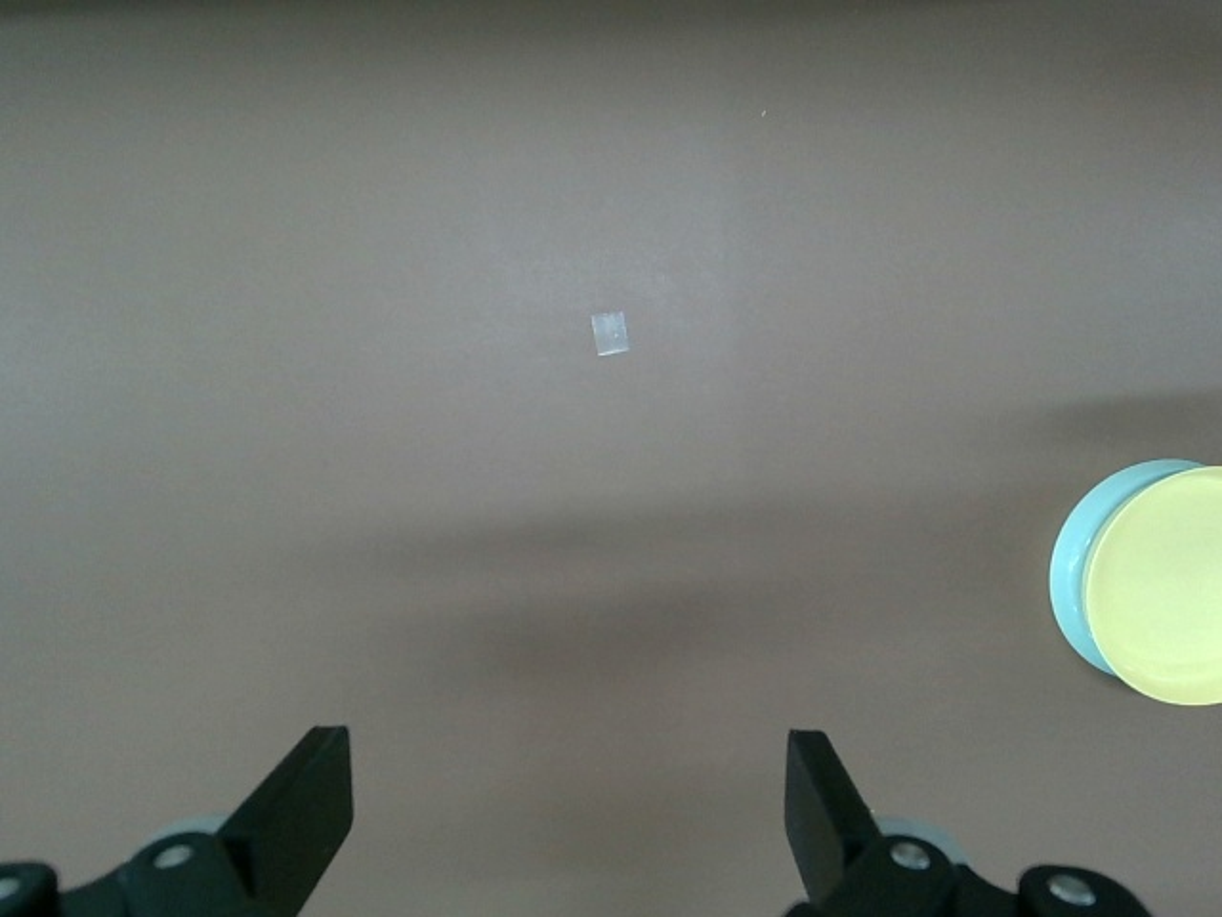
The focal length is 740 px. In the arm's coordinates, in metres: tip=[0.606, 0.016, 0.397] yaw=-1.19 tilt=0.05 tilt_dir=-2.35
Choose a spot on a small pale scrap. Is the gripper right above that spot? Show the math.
Small pale scrap: pixel (608, 323)
Going straight down, the gripper lands at: (593, 478)
Gap right in the picture ~ 0.014 m
Gap up in the picture ~ 0.115 m
Picture right, in the arm's axes = (cos(yaw), sin(yaw)) = (cos(-1.19), sin(-1.19)) = (0.372, -0.928)
Picture up, in the arm's axes = (-sin(yaw), cos(yaw)) = (0.928, 0.372)
Move = gap right * picture right + gap up * picture up = 0.014 * (0.372, -0.928) + 0.115 * (0.928, 0.372) = (0.112, 0.030) m
Goal = tip + move = (0.606, 0.016) + (0.112, 0.030) = (0.718, 0.046) m
Length of the move = sqrt(0.112**2 + 0.030**2) = 0.116 m
Lined up (within 0.02 m)? 0.116 >= 0.02, so no
